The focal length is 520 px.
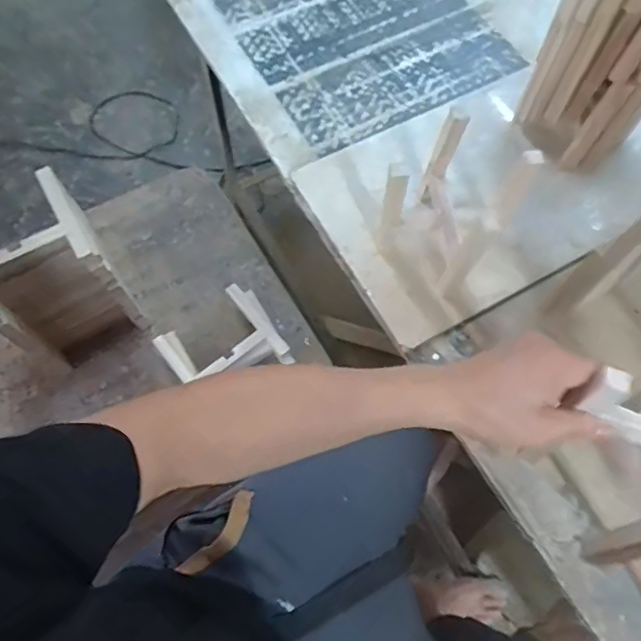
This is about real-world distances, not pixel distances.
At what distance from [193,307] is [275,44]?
1.522ft

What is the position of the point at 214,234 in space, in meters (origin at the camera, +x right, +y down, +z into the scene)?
(-0.199, -0.162, 0.978)

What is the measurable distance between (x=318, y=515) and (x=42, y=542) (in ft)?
1.034

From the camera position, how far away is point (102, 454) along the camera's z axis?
32.6 centimetres

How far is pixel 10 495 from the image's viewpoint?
28.6 cm

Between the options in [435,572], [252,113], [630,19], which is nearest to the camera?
[630,19]

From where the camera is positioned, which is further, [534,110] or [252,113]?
[252,113]

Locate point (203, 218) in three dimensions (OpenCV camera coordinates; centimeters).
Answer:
(-22.6, -19.7, 100.3)

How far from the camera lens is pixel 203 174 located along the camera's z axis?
102.9 cm

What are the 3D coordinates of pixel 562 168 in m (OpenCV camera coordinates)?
(0.343, -0.216, 0.737)

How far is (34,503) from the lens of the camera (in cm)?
30.1

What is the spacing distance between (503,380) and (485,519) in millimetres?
906

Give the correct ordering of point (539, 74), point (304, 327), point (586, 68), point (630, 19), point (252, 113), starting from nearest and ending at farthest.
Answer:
point (630, 19)
point (586, 68)
point (539, 74)
point (252, 113)
point (304, 327)

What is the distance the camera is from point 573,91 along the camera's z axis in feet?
2.067

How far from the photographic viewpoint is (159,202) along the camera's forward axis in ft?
3.336

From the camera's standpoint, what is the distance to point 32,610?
22.2 cm

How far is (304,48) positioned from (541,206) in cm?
44.7

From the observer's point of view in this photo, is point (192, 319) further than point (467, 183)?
Yes

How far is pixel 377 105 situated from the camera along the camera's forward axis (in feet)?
2.604

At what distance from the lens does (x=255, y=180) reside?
4.826ft

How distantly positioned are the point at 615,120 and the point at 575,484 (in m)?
0.444

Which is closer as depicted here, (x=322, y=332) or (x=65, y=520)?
(x=65, y=520)

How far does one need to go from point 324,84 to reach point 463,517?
936 millimetres
